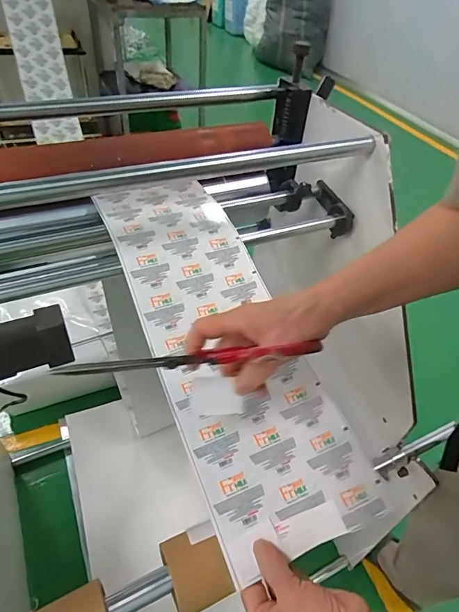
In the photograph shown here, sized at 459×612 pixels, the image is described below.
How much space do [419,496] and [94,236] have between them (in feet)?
2.260

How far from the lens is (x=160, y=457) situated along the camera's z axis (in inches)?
43.19

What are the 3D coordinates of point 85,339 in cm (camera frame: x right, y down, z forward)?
(-45.2, 10.6, 126.7)

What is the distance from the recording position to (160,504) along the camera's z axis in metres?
1.009

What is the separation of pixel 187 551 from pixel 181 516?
1.641ft

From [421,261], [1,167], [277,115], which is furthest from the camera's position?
[277,115]

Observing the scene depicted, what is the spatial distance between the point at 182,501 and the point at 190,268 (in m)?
0.731

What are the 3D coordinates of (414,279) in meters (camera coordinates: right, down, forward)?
(0.164, -0.024, 0.358)

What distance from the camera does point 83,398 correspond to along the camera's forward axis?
129.1 cm

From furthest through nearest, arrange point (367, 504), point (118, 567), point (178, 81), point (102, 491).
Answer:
point (178, 81) → point (102, 491) → point (118, 567) → point (367, 504)

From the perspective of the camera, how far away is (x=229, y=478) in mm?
406

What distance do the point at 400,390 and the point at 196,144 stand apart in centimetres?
53.6

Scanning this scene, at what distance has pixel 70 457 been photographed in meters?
1.128

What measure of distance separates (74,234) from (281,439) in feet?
1.444

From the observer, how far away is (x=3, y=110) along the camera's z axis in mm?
554

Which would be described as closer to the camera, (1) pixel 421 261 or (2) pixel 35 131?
(1) pixel 421 261

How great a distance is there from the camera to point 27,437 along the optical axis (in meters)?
1.155

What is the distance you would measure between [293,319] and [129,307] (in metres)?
0.917

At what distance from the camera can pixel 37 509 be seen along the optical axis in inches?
42.47

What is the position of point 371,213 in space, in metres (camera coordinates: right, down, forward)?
(0.217, -0.142, 0.622)

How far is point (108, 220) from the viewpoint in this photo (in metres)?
0.559

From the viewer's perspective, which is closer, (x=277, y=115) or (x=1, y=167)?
(x=1, y=167)

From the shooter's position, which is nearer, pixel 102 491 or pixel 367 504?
pixel 367 504
